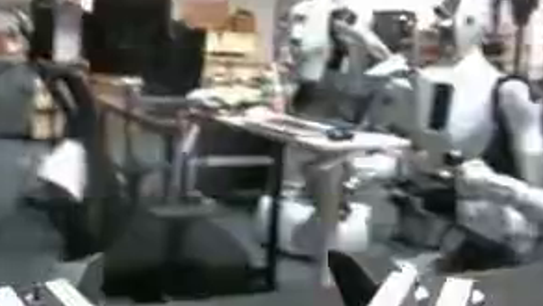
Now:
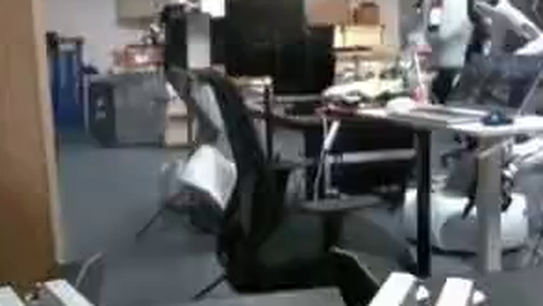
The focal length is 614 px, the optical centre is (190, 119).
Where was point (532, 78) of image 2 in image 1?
[374, 98]
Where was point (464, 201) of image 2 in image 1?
[311, 209]
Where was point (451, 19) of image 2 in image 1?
[312, 35]
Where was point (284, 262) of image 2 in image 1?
[127, 267]
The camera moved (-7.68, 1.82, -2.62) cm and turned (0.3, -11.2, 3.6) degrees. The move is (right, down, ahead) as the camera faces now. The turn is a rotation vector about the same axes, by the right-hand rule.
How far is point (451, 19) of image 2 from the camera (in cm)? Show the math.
Match in image 1: (312, 35)
Lens distortion: small
Corrected for the turn = (312, 35) rotated by (-0.3, 11.2, -3.6) degrees = (437, 21)
Disparity in x = 437 - 451 = -14 px
Pixels from centre = 437 - 190 = 247 px
Depth = (focal length × move right - pixels from centre × move ahead) / disparity = (614 × (-7.68) - 247 × (-2.62)) / (-14) = (-4715.52 - (-647.14)) / (-14) = -4068.38 / (-14) = 290.6 cm
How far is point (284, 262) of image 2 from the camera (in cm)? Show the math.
Match in image 1: (127, 267)
Lens distortion: small
Corrected for the turn = (127, 267) rotated by (-0.3, 11.2, -3.6) degrees = (257, 270)
Disparity in x = 257 - 284 = -27 px
Pixels from centre = 257 - 190 = 67 px
Depth = (focal length × move right - pixels from centre × move ahead) / disparity = (614 × (-7.68) - 67 × (-2.62)) / (-27) = (-4715.52 - (-175.54)) / (-27) = -4539.98 / (-27) = 168.1 cm
